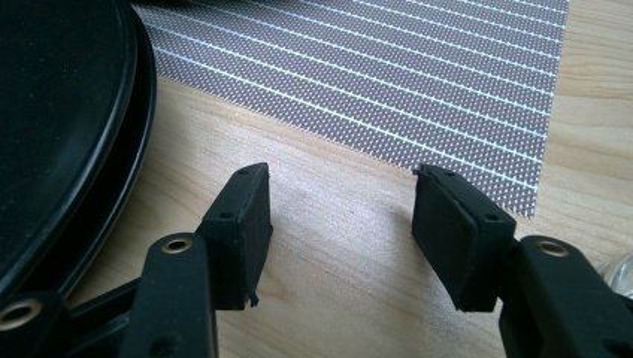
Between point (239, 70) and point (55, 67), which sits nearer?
point (55, 67)

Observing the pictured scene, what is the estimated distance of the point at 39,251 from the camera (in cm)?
6.9

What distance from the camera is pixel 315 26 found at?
6.34 inches

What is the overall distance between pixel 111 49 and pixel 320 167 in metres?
0.080

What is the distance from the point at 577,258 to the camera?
5.7 cm

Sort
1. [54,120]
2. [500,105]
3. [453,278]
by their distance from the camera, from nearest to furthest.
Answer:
[453,278] < [54,120] < [500,105]

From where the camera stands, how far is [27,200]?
3.48 inches

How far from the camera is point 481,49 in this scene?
15.2 centimetres

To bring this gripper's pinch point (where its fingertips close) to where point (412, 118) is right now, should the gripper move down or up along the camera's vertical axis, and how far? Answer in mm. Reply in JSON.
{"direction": "up", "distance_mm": 31}

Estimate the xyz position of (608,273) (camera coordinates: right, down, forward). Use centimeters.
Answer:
(8.1, 2.6, 8.9)

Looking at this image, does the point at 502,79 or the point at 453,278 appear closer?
the point at 453,278

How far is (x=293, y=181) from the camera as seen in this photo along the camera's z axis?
0.386ft

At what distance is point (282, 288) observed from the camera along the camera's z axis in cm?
9.9

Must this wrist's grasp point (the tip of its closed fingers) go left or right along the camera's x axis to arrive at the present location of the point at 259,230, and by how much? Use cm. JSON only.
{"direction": "left", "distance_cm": 2.3}

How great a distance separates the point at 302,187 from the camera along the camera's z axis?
0.116m

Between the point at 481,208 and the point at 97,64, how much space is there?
4.84 inches

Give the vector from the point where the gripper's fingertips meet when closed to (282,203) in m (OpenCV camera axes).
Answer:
(-0.020, 0.002, 0.001)

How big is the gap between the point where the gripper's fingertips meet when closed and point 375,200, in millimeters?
12

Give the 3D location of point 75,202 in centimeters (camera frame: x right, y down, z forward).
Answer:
(-5.5, 0.5, 7.4)

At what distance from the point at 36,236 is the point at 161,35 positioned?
12.3 cm

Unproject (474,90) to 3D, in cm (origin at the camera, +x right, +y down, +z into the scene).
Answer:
(6.8, -3.8, 13.9)

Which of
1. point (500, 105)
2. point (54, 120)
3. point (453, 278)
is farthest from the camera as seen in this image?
point (500, 105)

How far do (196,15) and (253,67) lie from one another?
5.1 cm

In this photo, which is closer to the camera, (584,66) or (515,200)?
(515,200)

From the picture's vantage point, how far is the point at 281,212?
0.112 metres

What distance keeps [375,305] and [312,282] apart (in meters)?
0.020

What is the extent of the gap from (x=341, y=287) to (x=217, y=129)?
7.7 cm
